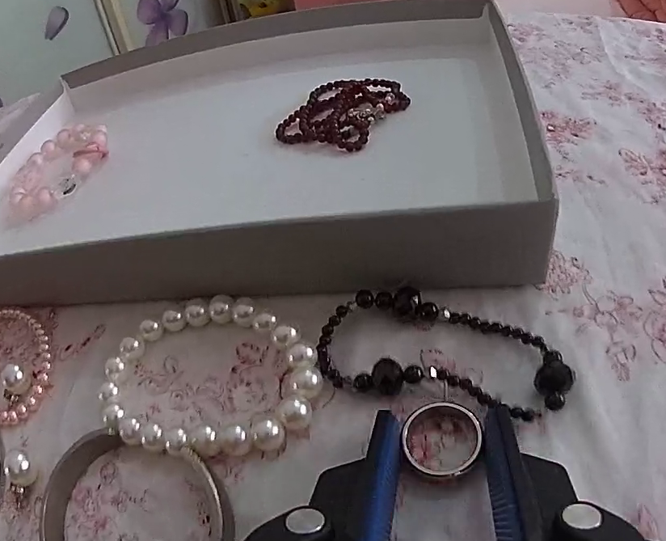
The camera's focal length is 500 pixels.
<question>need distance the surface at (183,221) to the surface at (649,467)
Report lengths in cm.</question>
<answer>I'd say 19.5 cm.</answer>
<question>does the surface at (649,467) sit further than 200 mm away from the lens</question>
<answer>nope</answer>
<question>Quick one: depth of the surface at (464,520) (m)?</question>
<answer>0.106 m or so.</answer>
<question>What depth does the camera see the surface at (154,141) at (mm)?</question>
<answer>271 mm or so.</answer>
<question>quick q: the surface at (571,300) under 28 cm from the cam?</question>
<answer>yep</answer>
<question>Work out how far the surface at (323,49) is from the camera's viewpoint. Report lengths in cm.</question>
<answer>Somewhere near 29.7 cm.</answer>
